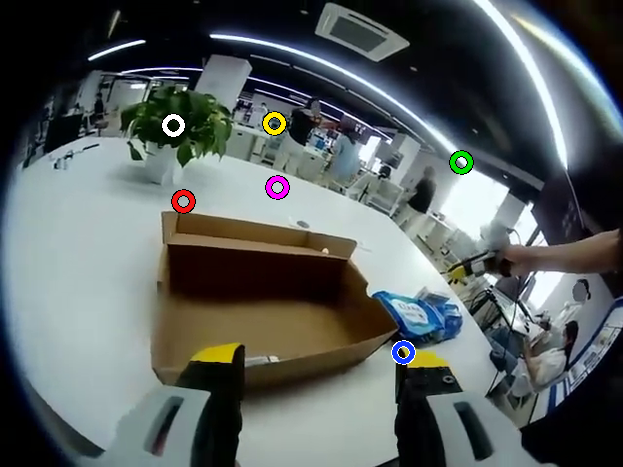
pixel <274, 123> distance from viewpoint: 4339 mm
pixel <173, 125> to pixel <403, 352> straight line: 584 mm
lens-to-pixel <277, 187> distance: 799 mm
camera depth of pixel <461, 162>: 3713 mm
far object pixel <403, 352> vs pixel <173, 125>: pixel <173, 125>
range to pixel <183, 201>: 426 mm
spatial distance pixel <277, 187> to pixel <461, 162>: 4976 mm
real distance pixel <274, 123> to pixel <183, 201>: 5100 mm
